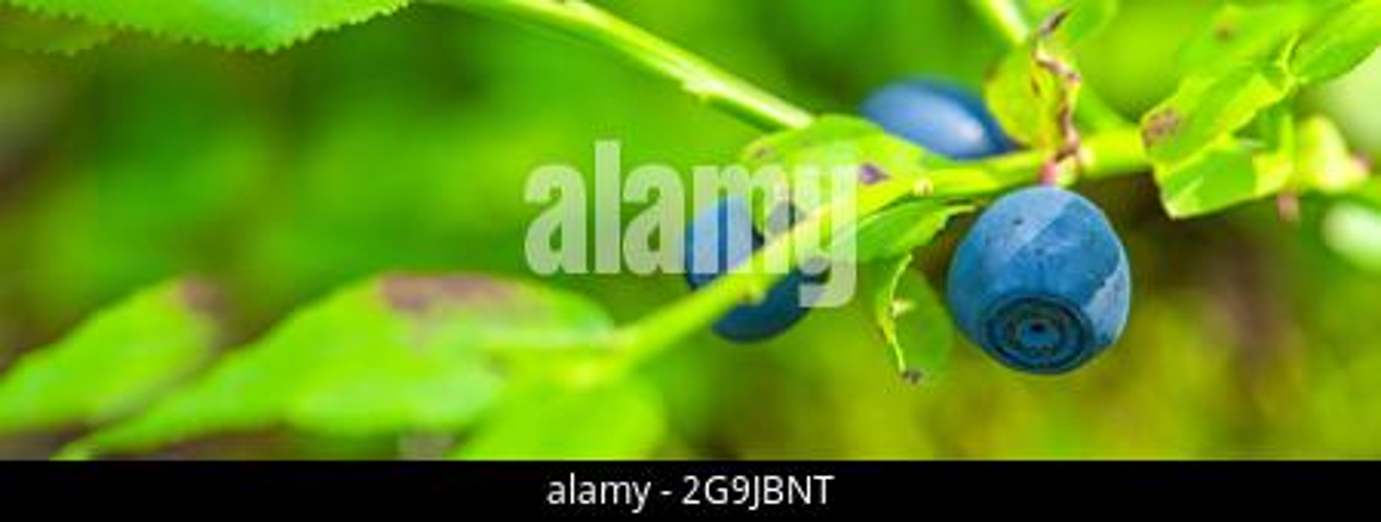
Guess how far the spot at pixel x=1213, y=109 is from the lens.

Maybe 14.6 cm.

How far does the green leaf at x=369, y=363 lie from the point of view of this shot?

The green leaf at x=369, y=363 sits about 14.4 cm away.

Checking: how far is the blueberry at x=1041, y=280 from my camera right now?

About 14.6 cm from the camera.

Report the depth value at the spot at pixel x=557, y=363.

Somewhere near 12.3 cm.

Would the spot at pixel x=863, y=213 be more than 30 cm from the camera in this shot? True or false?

false

